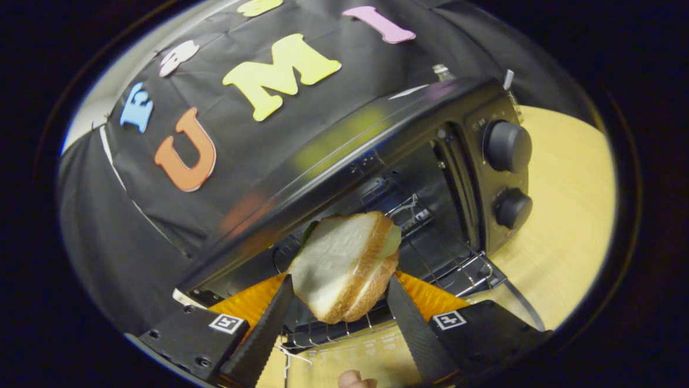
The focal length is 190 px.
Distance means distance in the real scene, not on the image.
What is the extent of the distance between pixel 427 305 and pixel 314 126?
0.581m

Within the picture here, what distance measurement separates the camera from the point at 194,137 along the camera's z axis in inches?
18.99

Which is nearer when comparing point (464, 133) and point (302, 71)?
point (464, 133)

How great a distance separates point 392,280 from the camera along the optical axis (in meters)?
0.125

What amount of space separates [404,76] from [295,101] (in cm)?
39.4

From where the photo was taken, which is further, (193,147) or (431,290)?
(193,147)

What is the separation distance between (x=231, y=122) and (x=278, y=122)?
0.170 metres

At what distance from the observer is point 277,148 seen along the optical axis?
555 mm

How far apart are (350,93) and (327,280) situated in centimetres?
59.9

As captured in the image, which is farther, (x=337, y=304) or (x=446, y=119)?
(x=337, y=304)

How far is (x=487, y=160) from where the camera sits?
0.275 ft

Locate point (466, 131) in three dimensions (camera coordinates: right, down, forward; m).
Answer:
(0.062, -0.036, 0.076)

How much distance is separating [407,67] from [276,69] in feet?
1.509

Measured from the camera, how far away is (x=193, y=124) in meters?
0.464

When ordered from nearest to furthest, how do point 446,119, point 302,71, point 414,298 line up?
point 446,119, point 414,298, point 302,71

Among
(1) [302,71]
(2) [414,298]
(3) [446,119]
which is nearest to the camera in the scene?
(3) [446,119]

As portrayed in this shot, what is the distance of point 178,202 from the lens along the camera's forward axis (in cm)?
53.5

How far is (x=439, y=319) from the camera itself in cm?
6.1

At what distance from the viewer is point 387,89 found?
1.750ft

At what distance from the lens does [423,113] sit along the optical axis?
0.072 metres

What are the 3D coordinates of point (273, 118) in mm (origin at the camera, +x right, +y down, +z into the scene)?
(-221, -276, 522)

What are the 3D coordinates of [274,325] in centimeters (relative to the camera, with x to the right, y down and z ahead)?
(-4.2, 9.2, 8.1)

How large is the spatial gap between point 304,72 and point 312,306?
0.676m
